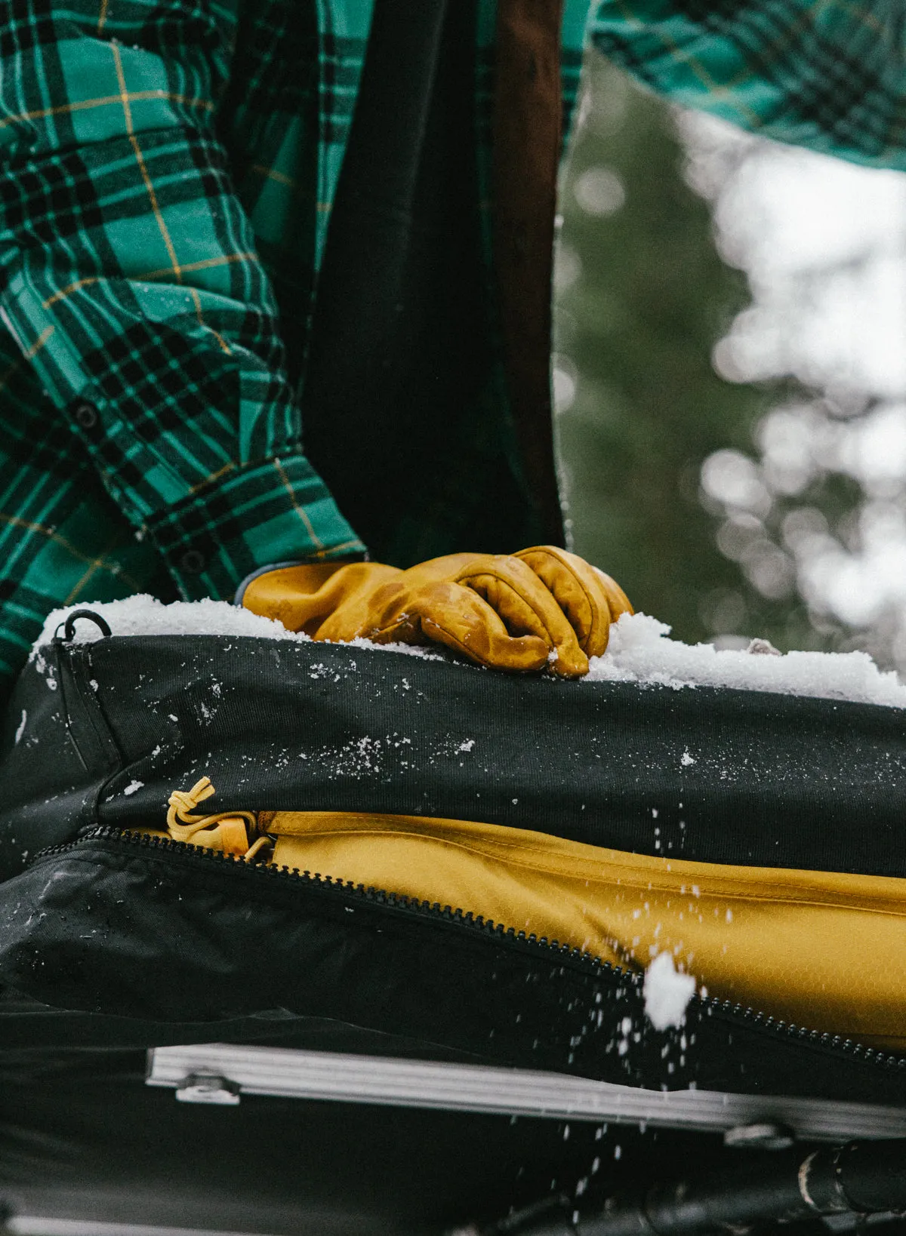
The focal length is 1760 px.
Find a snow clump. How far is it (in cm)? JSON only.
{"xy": [667, 993], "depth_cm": 73.7}
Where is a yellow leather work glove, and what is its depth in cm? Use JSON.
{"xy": [454, 604], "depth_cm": 82.9}
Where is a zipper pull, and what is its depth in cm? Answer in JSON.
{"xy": [214, 825], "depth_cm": 75.6}
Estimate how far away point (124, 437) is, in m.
0.979
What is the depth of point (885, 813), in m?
0.784
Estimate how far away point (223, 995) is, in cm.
73.4
